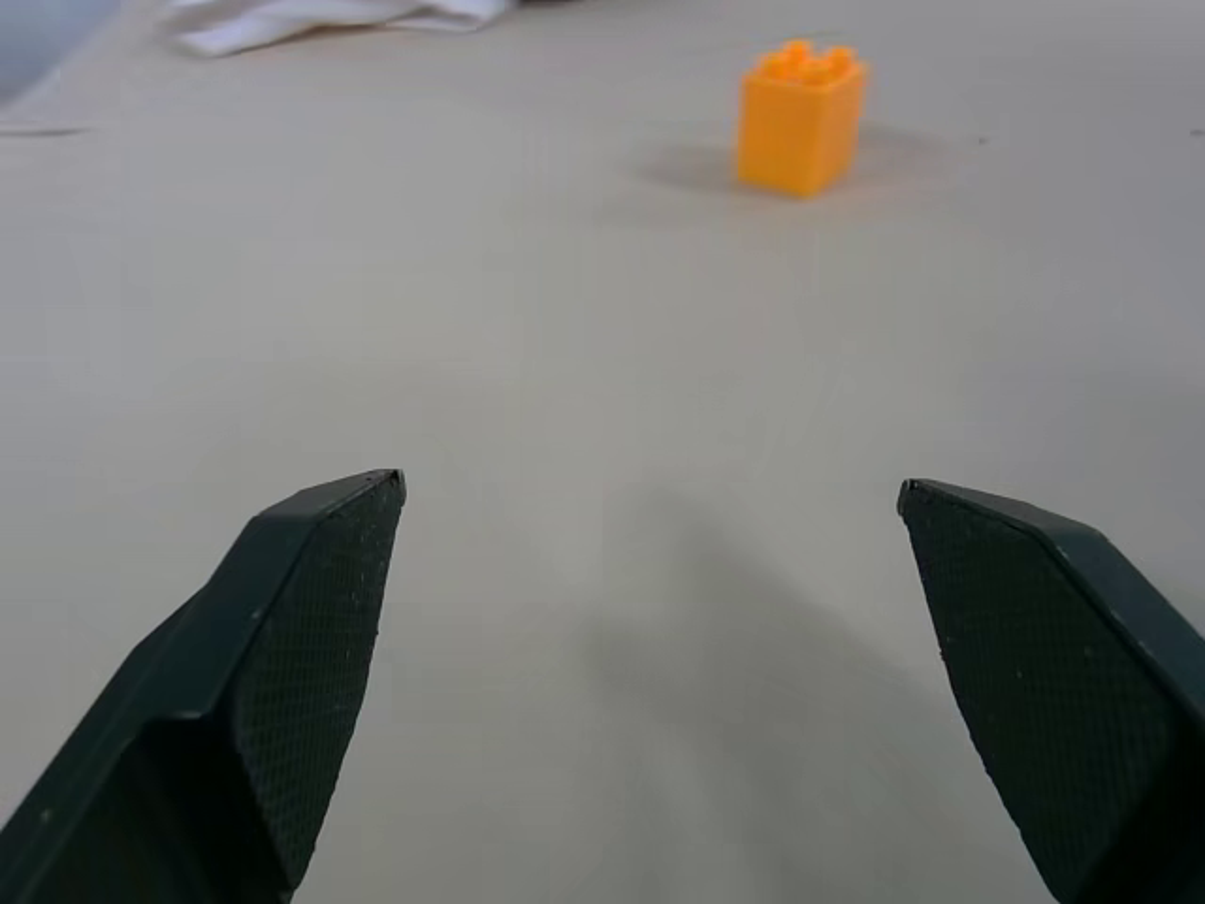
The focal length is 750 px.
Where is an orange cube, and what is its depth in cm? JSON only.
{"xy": [801, 123], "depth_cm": 23.8}
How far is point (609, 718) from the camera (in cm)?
11.4
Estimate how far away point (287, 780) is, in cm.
6.5
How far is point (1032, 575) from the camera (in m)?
0.073
